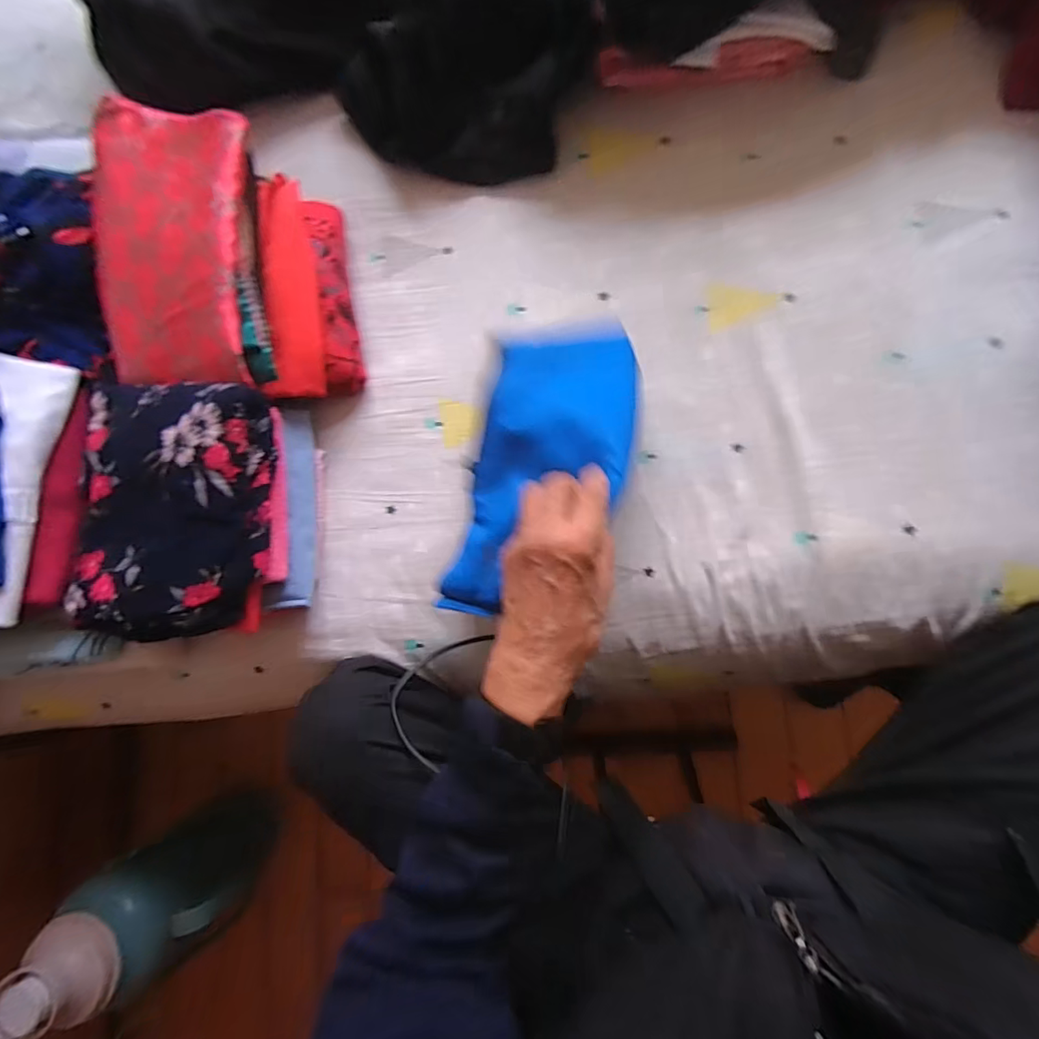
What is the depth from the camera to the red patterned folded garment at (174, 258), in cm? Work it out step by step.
Edges: (169, 112), (169, 382)
Real span parallel to the image plane ≈ 25.9 cm
Span in pixels = 382 − 112 = 270 px
Focal length ≈ 510 px
Distance from the camera = focal length × real span / span in pixels = 510 × 25.9 / 270 = 48.9 cm
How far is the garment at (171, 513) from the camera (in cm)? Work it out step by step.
Edges: (170, 384), (170, 639)
Real span parallel to the image plane ≈ 23.5 cm
Span in pixels = 639 − 384 = 255 px
Distance from the camera = focal length × real span / span in pixels = 510 × 23.5 / 255 = 47.0 cm
